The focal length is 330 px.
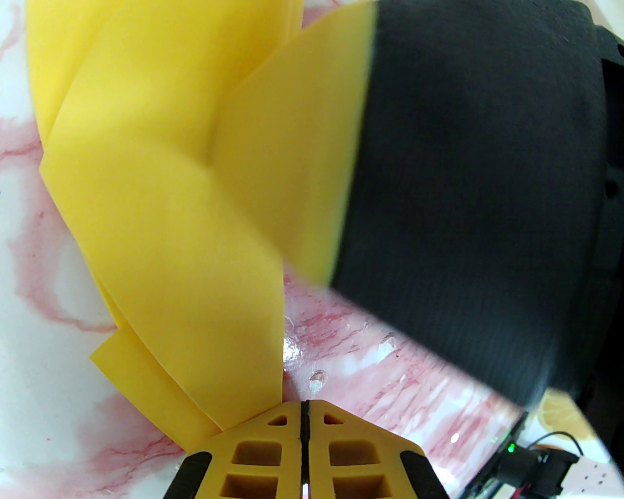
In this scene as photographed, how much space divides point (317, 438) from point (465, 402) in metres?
0.16

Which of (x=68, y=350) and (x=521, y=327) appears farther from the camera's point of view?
(x=68, y=350)

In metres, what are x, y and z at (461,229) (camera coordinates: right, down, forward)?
(0.016, -0.002, 0.031)

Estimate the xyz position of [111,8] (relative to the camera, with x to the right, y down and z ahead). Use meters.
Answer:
(-0.040, -0.051, 0.043)

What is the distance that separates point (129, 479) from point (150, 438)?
0.02 m

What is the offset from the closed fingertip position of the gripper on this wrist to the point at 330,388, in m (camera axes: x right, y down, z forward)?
(0.014, -0.002, 0.007)

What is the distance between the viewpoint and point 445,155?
0.03 meters

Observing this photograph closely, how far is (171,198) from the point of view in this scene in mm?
60

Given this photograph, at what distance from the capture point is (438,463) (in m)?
0.18

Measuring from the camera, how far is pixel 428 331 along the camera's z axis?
0.03 metres

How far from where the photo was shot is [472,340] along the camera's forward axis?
0.104 ft

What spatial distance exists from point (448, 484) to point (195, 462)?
285mm

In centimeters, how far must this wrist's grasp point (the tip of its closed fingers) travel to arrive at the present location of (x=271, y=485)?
3.5

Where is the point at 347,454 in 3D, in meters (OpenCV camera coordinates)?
(0.012, 0.051, 0.071)

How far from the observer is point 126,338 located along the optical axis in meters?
0.06

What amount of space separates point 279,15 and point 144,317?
0.248 feet

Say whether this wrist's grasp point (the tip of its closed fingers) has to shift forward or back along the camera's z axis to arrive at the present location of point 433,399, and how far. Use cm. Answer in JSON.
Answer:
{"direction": "forward", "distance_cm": 5.3}

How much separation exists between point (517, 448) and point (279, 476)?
0.49 meters

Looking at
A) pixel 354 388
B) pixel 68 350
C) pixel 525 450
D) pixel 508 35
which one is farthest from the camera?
pixel 525 450

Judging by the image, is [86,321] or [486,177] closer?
[486,177]

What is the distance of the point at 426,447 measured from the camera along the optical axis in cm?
15.7

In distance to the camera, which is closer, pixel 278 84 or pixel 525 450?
pixel 278 84

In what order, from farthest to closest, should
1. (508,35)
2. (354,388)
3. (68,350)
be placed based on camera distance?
(354,388) > (68,350) > (508,35)

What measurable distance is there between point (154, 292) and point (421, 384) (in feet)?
0.40

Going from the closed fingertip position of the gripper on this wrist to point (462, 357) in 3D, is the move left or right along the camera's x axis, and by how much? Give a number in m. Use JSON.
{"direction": "right", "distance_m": 0.023}

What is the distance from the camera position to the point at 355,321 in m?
0.10

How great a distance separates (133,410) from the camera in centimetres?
6.4
